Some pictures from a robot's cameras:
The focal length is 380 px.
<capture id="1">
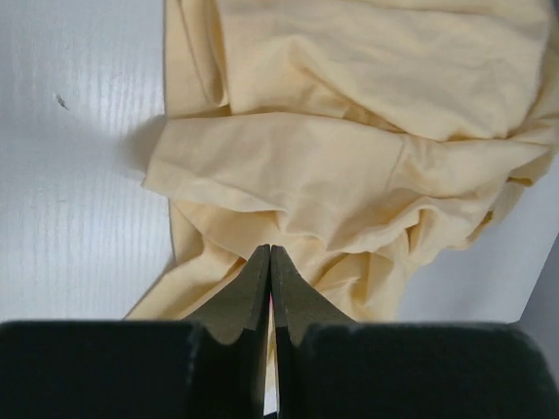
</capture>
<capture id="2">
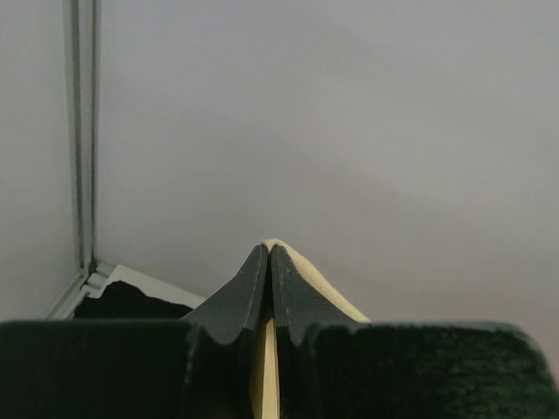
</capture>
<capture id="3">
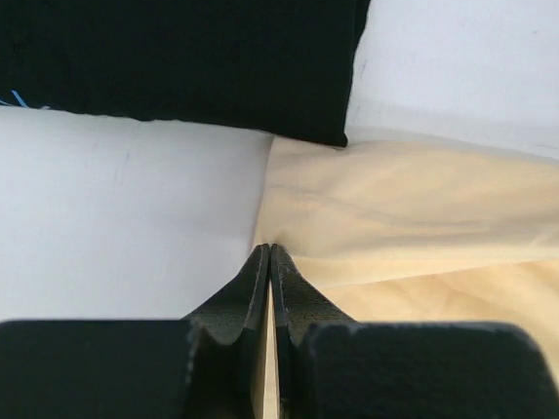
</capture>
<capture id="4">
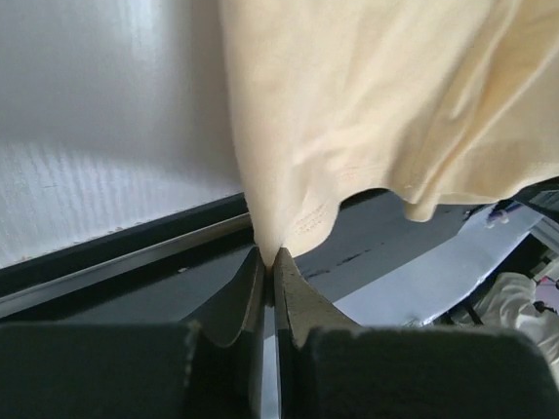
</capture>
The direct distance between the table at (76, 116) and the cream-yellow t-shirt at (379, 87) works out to 12 centimetres.
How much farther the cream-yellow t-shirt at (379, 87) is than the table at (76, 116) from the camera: 6 centimetres.
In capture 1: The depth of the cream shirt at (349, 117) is 28 centimetres.
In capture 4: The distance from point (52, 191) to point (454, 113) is 18 centimetres.
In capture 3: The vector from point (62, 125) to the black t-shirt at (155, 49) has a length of 8 centimetres.
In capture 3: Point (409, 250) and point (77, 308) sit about 21 centimetres from each other.
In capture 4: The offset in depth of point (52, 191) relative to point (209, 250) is -7 centimetres.
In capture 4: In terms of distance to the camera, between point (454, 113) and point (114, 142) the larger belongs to point (454, 113).
